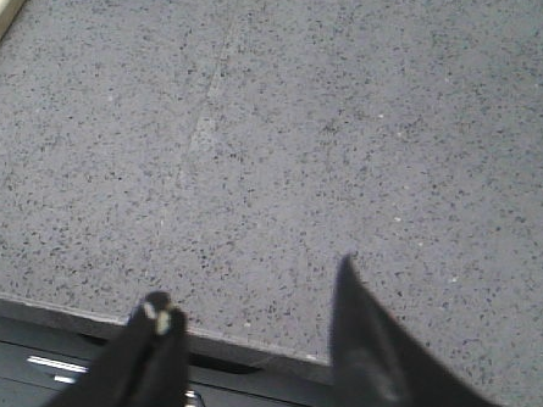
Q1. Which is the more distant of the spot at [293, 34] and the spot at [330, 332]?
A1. The spot at [293, 34], by depth.

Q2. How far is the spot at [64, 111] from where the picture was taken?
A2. Roughly 38.4 cm.

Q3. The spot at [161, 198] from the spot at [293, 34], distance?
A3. Estimated: 15.4 cm.

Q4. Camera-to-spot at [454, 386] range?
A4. Roughly 8.0 cm from the viewpoint.

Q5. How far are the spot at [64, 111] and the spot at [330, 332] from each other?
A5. Straight line: 33.3 cm.

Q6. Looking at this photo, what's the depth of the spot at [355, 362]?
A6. It's 8.6 cm away.

